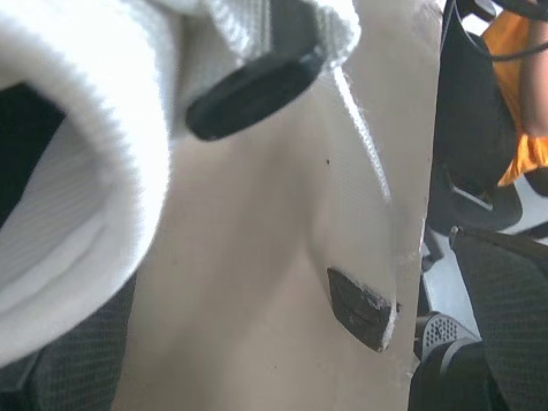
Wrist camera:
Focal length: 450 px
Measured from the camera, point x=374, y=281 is 141 mm away.
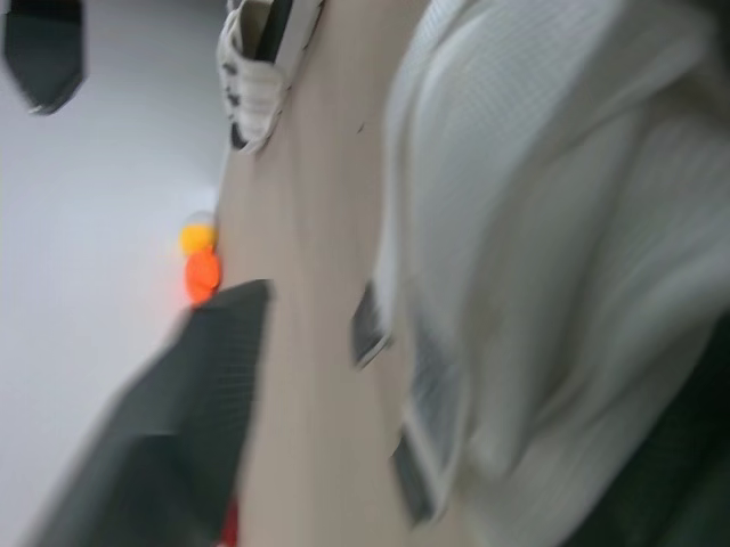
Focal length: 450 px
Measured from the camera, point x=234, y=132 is 478 mm away.
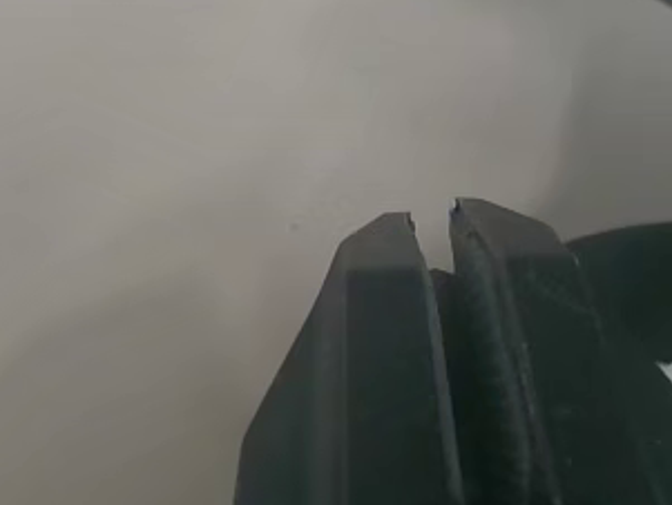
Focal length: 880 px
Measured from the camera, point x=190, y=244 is 160 mm away.
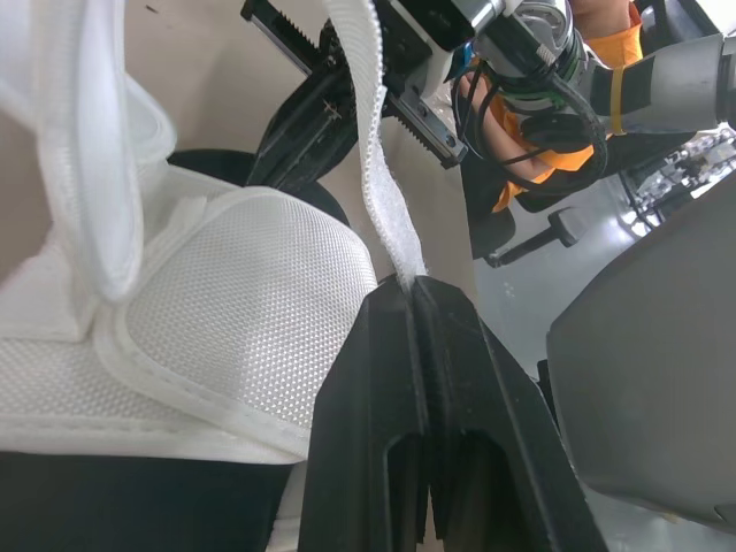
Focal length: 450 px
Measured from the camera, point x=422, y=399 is 60 mm away.
